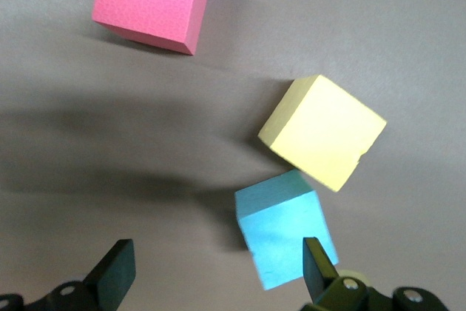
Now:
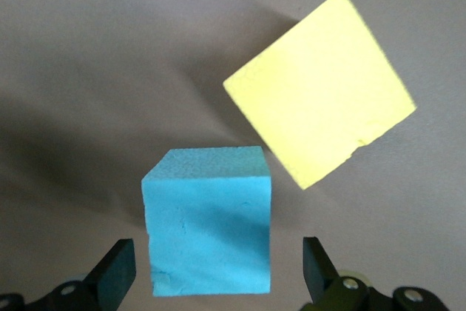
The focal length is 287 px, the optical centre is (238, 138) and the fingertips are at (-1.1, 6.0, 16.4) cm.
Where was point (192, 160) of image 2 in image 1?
[257, 195]
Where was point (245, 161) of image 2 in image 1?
[292, 184]
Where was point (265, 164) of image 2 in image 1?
[306, 182]
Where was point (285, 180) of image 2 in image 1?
[321, 190]
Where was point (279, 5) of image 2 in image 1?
[276, 74]
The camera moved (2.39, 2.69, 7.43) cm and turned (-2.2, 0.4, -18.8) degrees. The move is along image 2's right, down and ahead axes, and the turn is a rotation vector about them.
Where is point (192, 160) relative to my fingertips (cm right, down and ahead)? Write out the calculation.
In image 1: (257, 195)
Lens distortion: small
Without the rotation = (257, 195) rotated by (2.2, -0.4, 18.8) degrees = (237, 187)
Parallax in x = 237 - 192 = 45 px
Pixels from centre = 237 - 238 = -1 px
Depth = (focal length × move right - pixels from centre × move ahead) / parallax = (287 × 2.39 - (-1) × 7.43) / 45 = (685.93 - (-7.43)) / 45 = 693.36 / 45 = 15.4 cm
Right of the camera = (x - centre x) × depth / focal length = (192 - 238) × 15.4 / 287 = -2.5 cm
Down from the camera = (y - centre y) × depth / focal length = (160 - 138) × 15.4 / 287 = 1.2 cm
From the fingertips = (right, down, depth) - fingertips = (-2.5, 1.2, 15.4) - (-1.1, 6.0, 16.4) = (-1.4, -4.8, -1.0) cm
If I closed now, would that point be between the fingertips? no
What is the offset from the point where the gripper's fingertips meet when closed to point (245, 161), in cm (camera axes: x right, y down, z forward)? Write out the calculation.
In image 1: (292, 184)
Lens distortion: small
Without the rotation = (292, 184) rotated by (2.2, -0.4, 18.8) degrees = (274, 187)
Parallax in x = 274 - 245 = 29 px
Pixels from centre = 274 - 238 = 36 px
Depth = (focal length × move right - pixels from centre × move ahead) / parallax = (287 × 2.39 - 36 × 7.43) / 29 = (685.93 - 267.48) / 29 = 418.45 / 29 = 14.4 cm
Right of the camera = (x - centre x) × depth / focal length = (245 - 238) × 14.4 / 287 = 0.4 cm
Down from the camera = (y - centre y) × depth / focal length = (161 - 138) × 14.4 / 287 = 1.2 cm
From the fingertips = (right, down, depth) - fingertips = (0.4, 1.2, 14.4) - (-1.1, 6.0, 16.4) = (1.5, -4.8, -2.0) cm
If I closed now, would that point be between the fingertips? no
